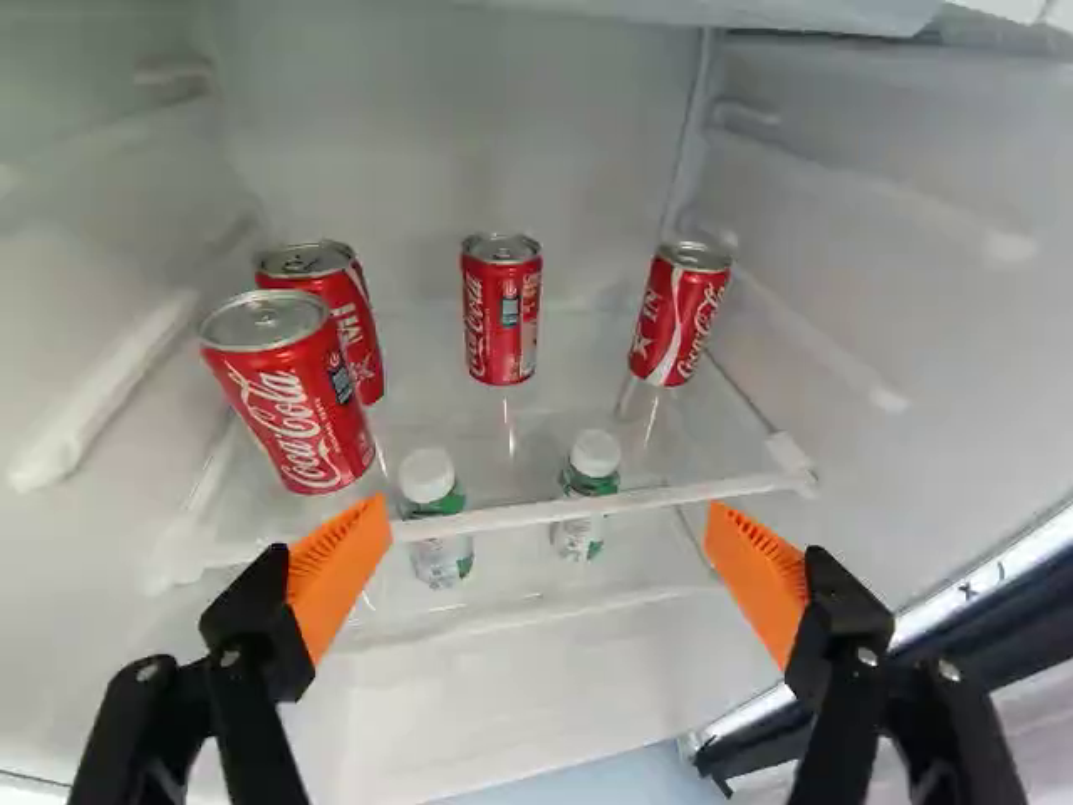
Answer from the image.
Query: For a two-finger grasp, how wide is the can at (500, 309)? A rough figure will do.
Result: 2in.
Query: What is the length of the can at (500, 309) at its widest or tallest, whichever is longer? A rough figure will do.
Result: 4in.
